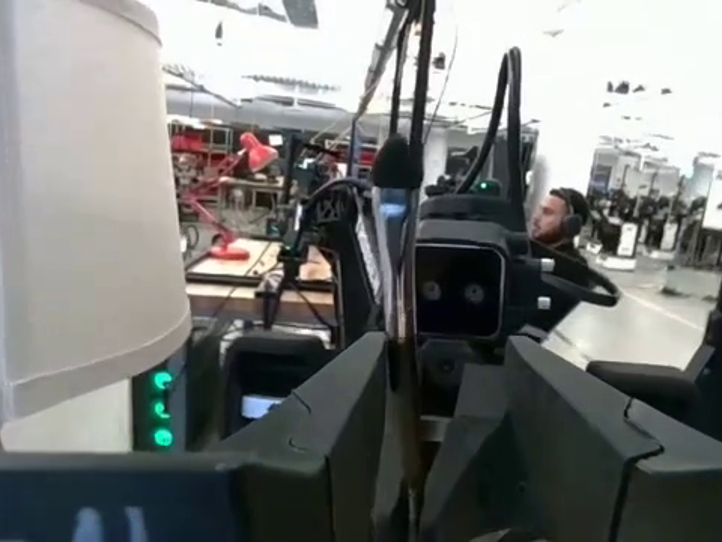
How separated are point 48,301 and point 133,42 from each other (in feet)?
0.508

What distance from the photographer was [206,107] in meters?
5.039

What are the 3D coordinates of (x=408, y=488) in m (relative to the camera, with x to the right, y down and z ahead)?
(0.012, 0.055, 0.123)

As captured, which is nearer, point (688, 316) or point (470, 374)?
point (470, 374)

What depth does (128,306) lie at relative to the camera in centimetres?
28.3

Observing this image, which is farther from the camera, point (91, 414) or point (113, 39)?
point (91, 414)

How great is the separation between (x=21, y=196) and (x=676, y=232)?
5.683 meters

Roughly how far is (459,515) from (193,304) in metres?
1.421

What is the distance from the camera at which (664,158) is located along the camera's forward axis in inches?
181.34

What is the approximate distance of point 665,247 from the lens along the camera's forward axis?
4.799 metres

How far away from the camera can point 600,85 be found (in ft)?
14.893

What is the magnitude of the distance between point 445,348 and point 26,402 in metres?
0.188

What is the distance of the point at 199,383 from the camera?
5.765 ft

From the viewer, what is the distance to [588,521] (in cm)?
6.6

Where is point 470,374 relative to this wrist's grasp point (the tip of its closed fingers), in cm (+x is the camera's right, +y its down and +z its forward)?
(2.0, 1.9, 7.1)

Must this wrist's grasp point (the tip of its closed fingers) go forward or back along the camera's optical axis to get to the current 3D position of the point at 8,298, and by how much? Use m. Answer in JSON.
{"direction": "forward", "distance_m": 0.119}

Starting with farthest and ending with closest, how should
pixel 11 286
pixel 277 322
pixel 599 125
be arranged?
pixel 599 125 → pixel 277 322 → pixel 11 286

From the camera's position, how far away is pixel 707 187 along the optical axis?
15.012 feet

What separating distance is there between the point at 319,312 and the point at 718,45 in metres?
4.828

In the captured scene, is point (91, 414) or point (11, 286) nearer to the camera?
point (11, 286)

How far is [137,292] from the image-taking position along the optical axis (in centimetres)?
29.1

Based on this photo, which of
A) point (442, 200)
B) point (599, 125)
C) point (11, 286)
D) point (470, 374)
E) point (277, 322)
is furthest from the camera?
point (599, 125)

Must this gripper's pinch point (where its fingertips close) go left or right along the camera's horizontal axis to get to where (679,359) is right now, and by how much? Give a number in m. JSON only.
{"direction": "right", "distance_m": 2.294}

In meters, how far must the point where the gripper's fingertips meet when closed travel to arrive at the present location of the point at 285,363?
0.122

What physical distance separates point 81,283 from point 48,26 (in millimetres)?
121

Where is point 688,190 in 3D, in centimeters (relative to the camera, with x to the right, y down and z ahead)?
(333.2, -82.3, 462.5)

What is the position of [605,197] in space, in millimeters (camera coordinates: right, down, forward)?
(2530, -757, 4803)
